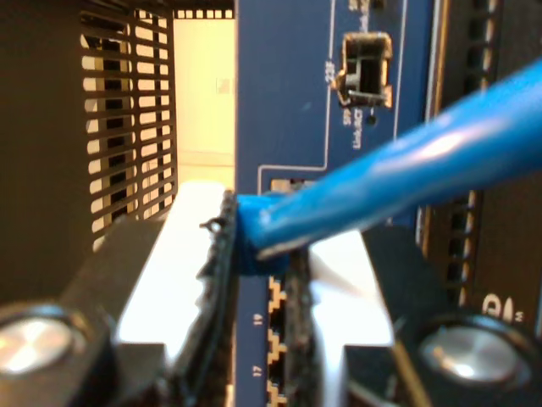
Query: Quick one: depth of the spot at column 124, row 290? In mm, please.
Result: 73
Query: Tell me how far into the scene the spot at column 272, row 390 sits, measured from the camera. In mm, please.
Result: 135
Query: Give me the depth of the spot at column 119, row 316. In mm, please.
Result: 67
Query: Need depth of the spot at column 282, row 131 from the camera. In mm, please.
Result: 120
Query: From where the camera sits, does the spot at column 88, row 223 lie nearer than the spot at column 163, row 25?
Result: Yes
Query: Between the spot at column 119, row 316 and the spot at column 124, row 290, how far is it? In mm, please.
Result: 6
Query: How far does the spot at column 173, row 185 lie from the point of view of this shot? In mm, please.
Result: 519
